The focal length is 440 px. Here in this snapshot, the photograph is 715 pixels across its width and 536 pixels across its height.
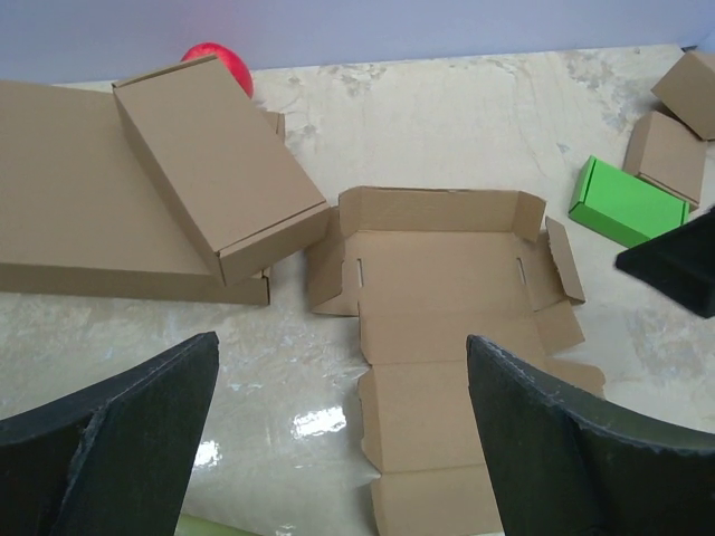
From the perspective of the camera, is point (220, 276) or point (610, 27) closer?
point (220, 276)

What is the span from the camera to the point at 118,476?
0.087 metres

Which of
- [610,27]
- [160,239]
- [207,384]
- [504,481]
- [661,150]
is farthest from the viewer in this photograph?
[610,27]

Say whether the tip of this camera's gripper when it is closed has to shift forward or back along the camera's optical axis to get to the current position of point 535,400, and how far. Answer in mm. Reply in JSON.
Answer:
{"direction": "back", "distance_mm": 58}

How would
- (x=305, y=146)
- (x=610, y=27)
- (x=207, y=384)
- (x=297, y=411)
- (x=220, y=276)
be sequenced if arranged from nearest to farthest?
(x=207, y=384) → (x=220, y=276) → (x=297, y=411) → (x=305, y=146) → (x=610, y=27)

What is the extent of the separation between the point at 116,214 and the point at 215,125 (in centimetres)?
10.8

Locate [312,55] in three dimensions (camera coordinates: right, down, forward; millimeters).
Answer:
(-65, -270, 540)

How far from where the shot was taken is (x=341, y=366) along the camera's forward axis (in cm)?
39.1

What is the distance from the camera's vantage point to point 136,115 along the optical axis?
13.09 inches

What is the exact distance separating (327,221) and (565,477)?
318 millimetres

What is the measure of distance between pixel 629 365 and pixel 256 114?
432 millimetres

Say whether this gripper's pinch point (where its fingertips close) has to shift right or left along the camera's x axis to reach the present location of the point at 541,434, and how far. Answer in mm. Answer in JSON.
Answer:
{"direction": "right", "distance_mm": 44}

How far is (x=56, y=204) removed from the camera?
344 mm

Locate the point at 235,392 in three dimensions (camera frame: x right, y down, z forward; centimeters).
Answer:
(-10.9, 10.2, 36.6)

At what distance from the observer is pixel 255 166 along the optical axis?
0.330 metres

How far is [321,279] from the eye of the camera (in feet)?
1.263

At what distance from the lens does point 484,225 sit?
0.474 meters

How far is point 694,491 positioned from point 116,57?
0.582 meters

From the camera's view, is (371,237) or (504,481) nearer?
(504,481)

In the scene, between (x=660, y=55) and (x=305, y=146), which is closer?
(x=305, y=146)

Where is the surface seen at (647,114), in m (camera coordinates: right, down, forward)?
(0.386, -0.215, 0.588)

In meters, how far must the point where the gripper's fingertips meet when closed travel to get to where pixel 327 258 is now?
0.234

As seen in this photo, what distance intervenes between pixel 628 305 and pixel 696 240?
0.223 metres

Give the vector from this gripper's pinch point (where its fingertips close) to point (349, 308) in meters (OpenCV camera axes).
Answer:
(-0.007, 0.011, 0.267)

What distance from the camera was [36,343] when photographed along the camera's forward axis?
14.01 inches

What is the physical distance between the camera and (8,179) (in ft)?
1.138

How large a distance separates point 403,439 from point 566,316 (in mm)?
205
